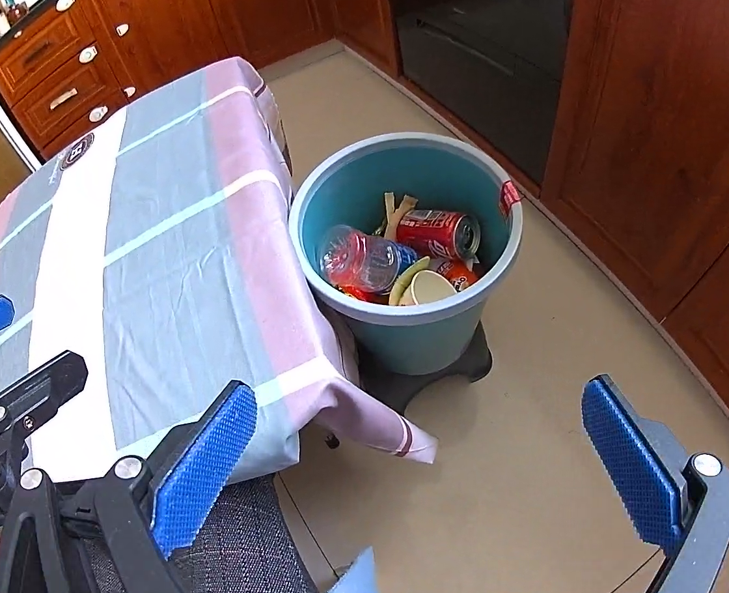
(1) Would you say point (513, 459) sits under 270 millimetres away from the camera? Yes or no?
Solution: No.
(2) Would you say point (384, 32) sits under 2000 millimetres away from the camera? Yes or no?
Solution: Yes.
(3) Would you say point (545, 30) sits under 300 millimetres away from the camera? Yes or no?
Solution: No.
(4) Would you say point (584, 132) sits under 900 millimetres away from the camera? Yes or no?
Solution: Yes.
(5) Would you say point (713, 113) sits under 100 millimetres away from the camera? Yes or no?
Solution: No.
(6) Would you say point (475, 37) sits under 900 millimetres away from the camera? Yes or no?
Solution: Yes.
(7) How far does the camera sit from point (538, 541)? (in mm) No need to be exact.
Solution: Looks like 552 millimetres.
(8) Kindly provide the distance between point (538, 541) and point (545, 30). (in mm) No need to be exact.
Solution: ~856 millimetres
